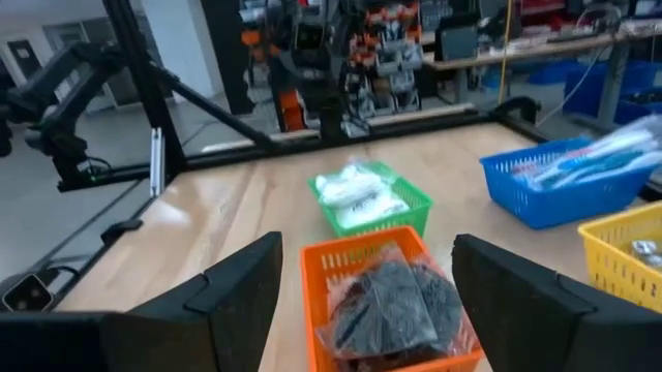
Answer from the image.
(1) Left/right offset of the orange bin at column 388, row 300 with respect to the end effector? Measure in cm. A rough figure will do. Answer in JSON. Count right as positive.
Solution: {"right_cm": 3}
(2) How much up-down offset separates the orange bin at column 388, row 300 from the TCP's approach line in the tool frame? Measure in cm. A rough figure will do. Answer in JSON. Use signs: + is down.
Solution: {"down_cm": 12}
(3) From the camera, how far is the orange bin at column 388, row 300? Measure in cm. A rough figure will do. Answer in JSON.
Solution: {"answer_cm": 26}
